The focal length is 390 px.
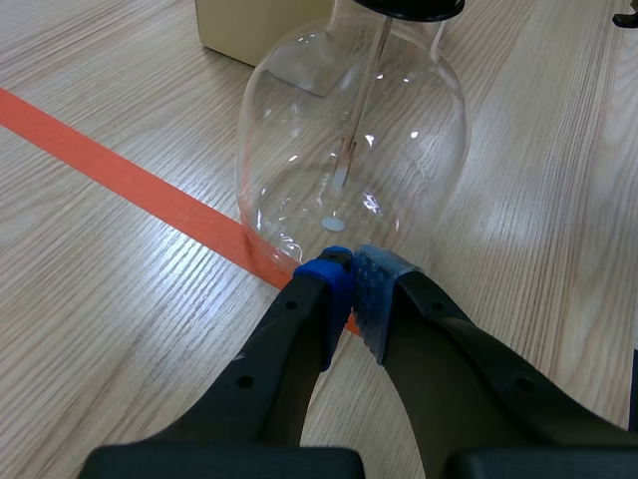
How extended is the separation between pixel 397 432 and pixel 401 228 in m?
0.101

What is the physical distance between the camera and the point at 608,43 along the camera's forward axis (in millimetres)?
355

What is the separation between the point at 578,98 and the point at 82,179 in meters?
0.347

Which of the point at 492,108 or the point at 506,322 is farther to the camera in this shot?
the point at 492,108

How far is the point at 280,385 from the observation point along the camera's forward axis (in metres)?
0.068

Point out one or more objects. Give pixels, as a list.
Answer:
- flask (354,150)

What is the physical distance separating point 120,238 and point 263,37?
0.155m

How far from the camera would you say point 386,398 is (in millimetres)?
162

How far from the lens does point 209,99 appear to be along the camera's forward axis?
0.244m

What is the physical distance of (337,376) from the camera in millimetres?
164

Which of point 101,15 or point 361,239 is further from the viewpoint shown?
point 101,15

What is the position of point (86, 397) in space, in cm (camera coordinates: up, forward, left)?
(-5.7, 14.7, 9.0)

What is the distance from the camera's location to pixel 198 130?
229 millimetres

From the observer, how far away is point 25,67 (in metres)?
0.238

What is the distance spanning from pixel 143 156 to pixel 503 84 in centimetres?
26.2

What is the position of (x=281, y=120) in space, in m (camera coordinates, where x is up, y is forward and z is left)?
(0.047, 0.145, 0.015)

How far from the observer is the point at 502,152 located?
0.834ft

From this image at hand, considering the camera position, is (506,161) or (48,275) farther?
(506,161)
